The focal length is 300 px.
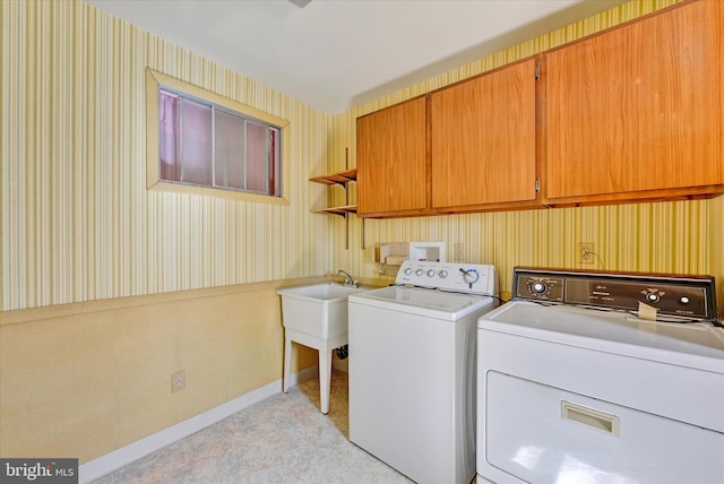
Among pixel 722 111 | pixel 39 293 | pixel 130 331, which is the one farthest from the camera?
pixel 130 331

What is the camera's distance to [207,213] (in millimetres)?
2064

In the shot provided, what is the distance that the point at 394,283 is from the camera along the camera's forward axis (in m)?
2.41

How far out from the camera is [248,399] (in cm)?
228

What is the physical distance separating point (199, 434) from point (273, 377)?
0.62 m

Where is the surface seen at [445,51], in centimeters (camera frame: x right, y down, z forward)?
(54, -125, 196)

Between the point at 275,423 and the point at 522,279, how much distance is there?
6.13 ft

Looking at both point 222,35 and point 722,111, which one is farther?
point 222,35

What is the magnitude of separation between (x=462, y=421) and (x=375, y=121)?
1.97 meters

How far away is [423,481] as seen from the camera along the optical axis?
4.98ft

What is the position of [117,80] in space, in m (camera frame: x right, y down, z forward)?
(-1.37, -0.90, 1.67)

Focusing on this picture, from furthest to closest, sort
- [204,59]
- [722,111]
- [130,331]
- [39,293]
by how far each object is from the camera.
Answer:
[204,59]
[130,331]
[39,293]
[722,111]

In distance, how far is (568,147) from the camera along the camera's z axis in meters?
1.44

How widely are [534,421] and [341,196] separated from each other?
225 cm

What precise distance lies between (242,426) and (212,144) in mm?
1979

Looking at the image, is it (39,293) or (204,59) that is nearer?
(39,293)

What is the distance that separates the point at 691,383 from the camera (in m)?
0.90

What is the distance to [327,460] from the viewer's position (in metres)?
1.72

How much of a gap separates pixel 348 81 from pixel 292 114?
1.95 feet

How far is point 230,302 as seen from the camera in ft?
7.19

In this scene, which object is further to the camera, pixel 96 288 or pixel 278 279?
pixel 278 279

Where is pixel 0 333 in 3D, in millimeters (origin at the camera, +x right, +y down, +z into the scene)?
(-1637, 412, 1358)

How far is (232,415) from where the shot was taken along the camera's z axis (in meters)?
2.16
